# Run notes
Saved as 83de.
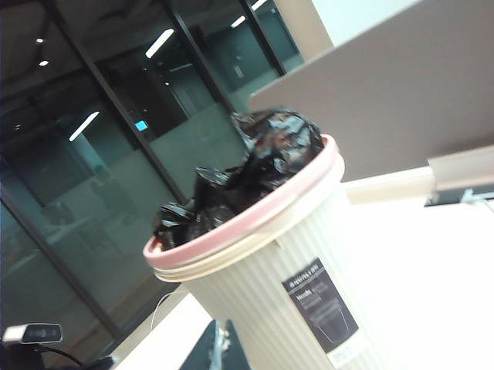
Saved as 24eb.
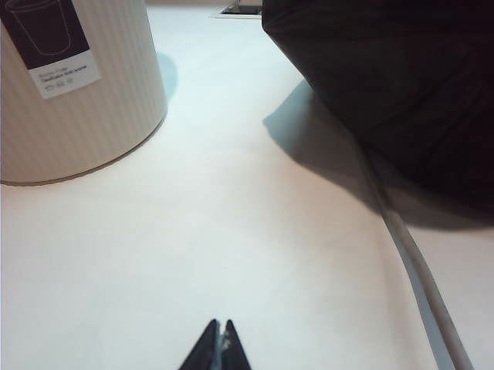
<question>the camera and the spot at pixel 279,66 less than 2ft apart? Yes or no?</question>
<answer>Yes.</answer>
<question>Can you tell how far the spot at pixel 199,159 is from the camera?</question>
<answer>1.0ft.</answer>
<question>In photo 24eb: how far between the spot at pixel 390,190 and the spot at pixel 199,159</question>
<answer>0.5ft.</answer>
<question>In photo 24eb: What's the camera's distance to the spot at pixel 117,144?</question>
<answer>1.0ft.</answer>
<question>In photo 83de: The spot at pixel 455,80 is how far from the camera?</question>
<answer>2.1ft.</answer>
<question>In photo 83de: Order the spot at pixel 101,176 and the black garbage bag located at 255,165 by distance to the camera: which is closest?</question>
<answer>The black garbage bag located at 255,165.</answer>
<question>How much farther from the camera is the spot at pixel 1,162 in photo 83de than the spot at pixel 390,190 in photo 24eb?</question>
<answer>7.6ft.</answer>
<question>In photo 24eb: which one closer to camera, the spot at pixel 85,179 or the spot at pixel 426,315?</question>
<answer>The spot at pixel 426,315.</answer>
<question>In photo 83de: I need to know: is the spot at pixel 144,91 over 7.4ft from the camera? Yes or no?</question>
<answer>Yes.</answer>
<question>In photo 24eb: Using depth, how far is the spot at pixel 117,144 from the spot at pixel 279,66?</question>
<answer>0.7ft.</answer>
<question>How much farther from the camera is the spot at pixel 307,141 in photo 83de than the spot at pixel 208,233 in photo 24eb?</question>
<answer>0.3ft.</answer>
